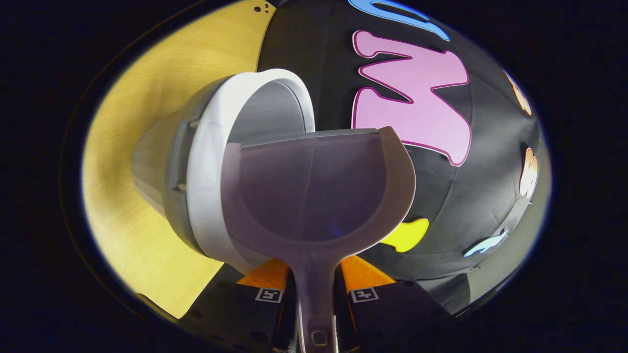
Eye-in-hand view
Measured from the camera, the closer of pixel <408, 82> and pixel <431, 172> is pixel <408, 82>.
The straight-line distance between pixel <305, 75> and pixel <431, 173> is 491 millimeters.
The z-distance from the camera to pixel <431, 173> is 369 millimeters.
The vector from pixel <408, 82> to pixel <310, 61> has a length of 284 millimeters.
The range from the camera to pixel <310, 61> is 333 millimeters.
